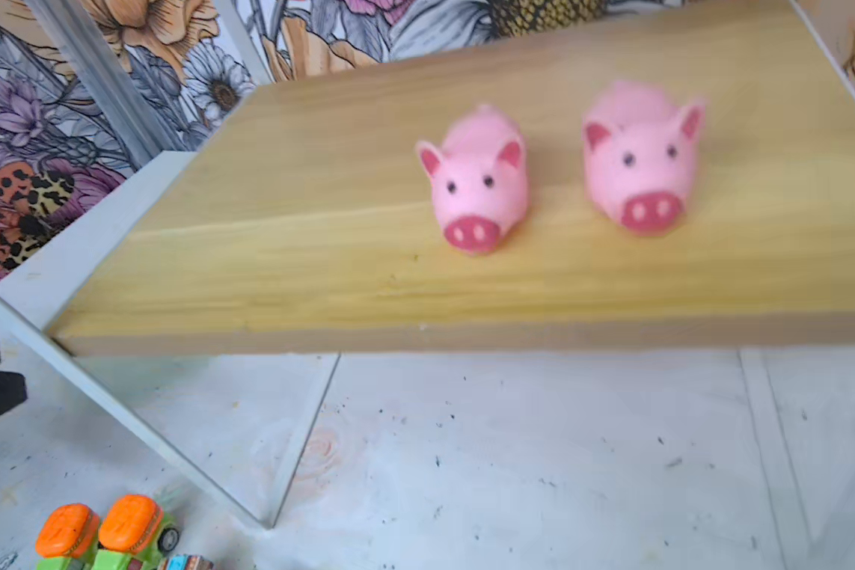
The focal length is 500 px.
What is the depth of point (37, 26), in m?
0.633
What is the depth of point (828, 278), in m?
0.123
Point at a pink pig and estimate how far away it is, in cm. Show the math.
Pixel: (479, 162)
Edges: (462, 118), (498, 243)
Apparent size = sqrt((498 - 462)^2 + (243 - 118)^2) = 130 px
Physical size: about 4.0 cm
Distance = focal length * physical size / apparent size = 500 * 4.0 / 130 = 15.4 cm
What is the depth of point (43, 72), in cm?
64.7
